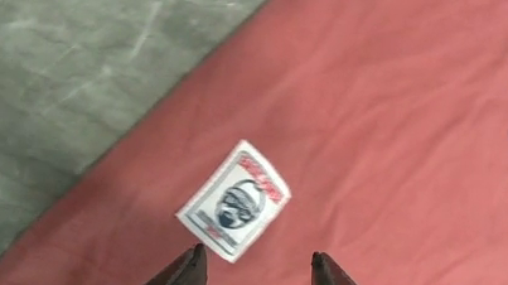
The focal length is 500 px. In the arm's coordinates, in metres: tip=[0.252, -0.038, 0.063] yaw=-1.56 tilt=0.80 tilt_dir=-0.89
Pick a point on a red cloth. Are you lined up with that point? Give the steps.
Red cloth: pixel (378, 82)
Where the gripper would land if lowered vertically: (173, 202)
Offset right in the picture ≈ 0.107 m
Offset up in the picture ≈ 0.034 m
Picture right, in the arm's axes = (cos(yaw), sin(yaw)) = (cos(-1.56), sin(-1.56)) = (0.011, -1.000)
Picture up, in the arm's axes = (-sin(yaw), cos(yaw)) = (1.000, 0.011)
Move = offset right · picture right + offset up · picture up = 0.107 · (0.011, -1.000) + 0.034 · (1.000, 0.011) = (0.035, -0.107) m
Goal = tip + move = (0.252, -0.038) + (0.035, -0.107) = (0.287, -0.145) m
Length of the move = √(0.035² + (-0.107)²) = 0.113 m
Lined up (within 0.02 m)? 0.113 ≥ 0.02, so no
